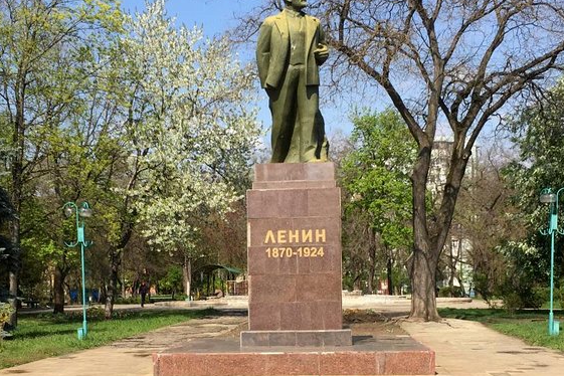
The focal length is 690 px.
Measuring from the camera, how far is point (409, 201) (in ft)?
126

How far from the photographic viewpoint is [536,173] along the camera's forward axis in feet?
81.0

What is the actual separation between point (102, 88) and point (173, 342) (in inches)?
425

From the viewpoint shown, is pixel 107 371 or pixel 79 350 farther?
pixel 79 350

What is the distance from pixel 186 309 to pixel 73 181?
12133mm

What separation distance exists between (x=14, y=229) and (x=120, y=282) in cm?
3118

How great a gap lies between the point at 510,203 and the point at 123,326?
637 inches

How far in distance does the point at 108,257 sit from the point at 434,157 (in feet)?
68.5

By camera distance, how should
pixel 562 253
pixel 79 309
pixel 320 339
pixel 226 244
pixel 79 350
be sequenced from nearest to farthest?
pixel 320 339 → pixel 79 350 → pixel 562 253 → pixel 79 309 → pixel 226 244

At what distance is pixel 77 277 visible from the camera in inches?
1782

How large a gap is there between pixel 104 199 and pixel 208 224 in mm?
5307

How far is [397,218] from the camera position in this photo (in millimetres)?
39168

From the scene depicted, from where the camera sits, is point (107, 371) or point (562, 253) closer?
point (107, 371)

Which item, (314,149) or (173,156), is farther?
(173,156)

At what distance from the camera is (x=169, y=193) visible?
26650 mm

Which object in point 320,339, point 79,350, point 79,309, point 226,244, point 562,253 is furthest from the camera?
point 226,244

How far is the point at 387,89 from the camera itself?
2068 centimetres

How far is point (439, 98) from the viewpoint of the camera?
21025 millimetres

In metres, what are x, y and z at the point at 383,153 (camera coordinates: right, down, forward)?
(5.75, -1.96, 39.20)

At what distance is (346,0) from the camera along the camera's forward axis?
775 inches

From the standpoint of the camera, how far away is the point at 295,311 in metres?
9.80

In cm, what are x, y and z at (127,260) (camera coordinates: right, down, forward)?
(-1007, 474, 4480)

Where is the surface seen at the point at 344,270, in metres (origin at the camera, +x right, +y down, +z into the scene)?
(4.68, 6.23, 51.86)
